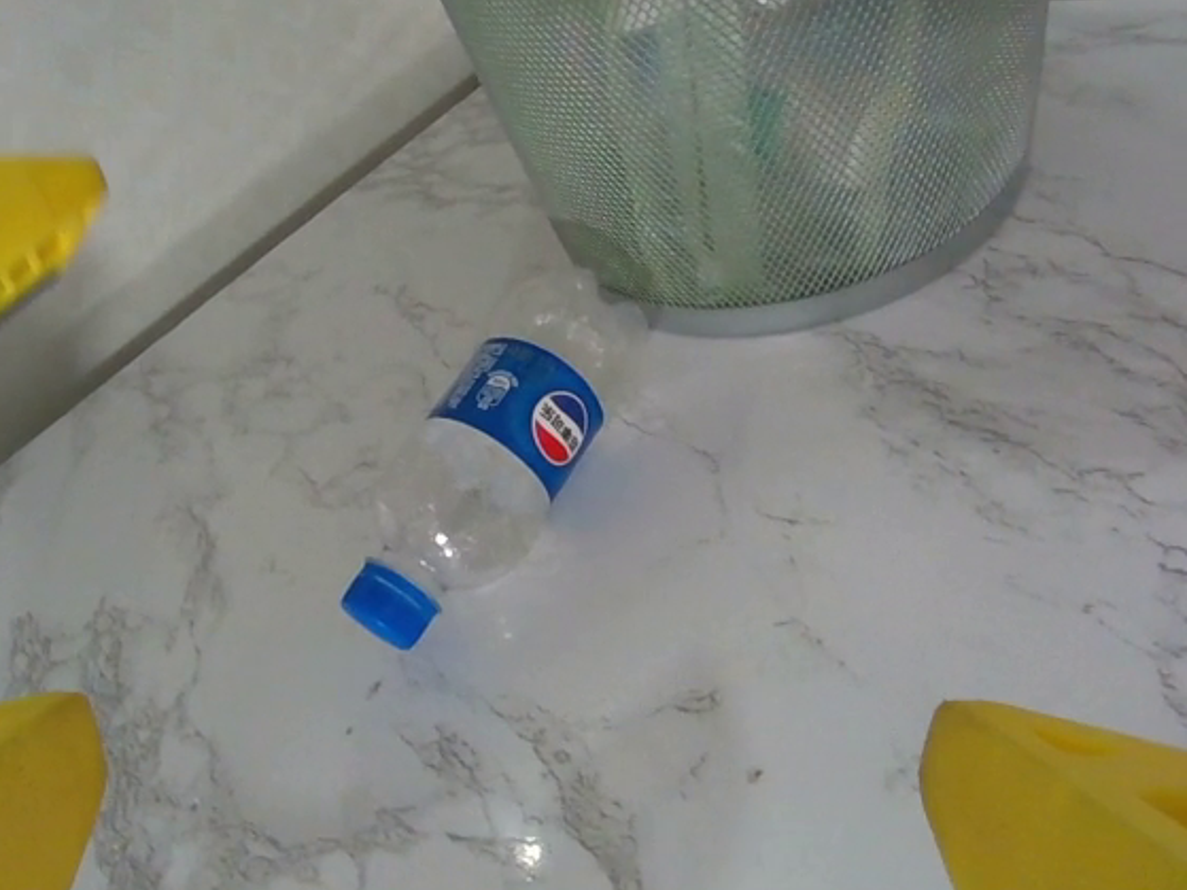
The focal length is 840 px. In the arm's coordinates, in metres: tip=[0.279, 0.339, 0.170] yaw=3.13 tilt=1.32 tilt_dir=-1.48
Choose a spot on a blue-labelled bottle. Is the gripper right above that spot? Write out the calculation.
Blue-labelled bottle: at (468, 491)
Where the gripper would land: below the picture
Offset right in the picture ≈ -0.060 m
Offset up in the picture ≈ 0.158 m
Picture right, in the arm's axes = (cos(yaw), sin(yaw)) = (cos(3.13), sin(3.13)) = (-1.000, 0.012)
Picture up, in the arm's axes = (-sin(yaw), cos(yaw)) = (-0.012, -1.000)
Move = offset right × picture right + offset up × picture up = -0.060 × (-1.000, 0.012) + 0.158 × (-0.012, -1.000) = (0.058, -0.159) m
Target = tip + move = (0.279, 0.339) + (0.058, -0.159) = (0.337, 0.180) m
Distance to move = √(0.058² + (-0.159)²) = 0.169 m
Lined up (within 0.02 m)? 0.169 ≥ 0.02, so no
